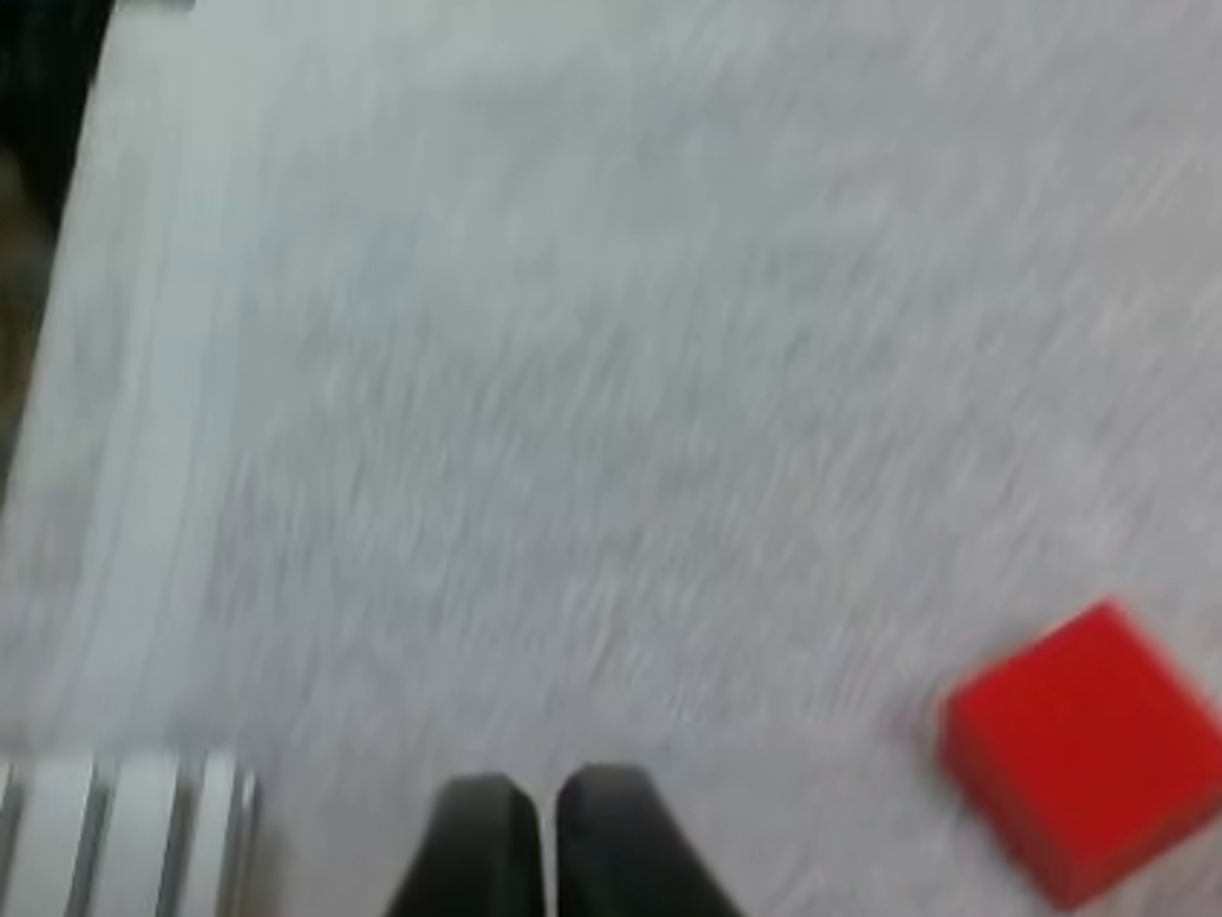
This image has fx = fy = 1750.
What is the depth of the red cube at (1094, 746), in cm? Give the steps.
Real span: about 4.8 cm
Edge pixels: (991, 824), (1185, 679)
Span in the image = sqrt((1185 - 991)^2 + (824 - 679)^2) = 242 px
Depth = focal length * real span / span in the image = 1750 * 4.8 / 242 = 34.7 cm
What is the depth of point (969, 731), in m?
0.333
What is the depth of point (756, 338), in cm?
42.9
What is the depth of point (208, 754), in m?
0.398
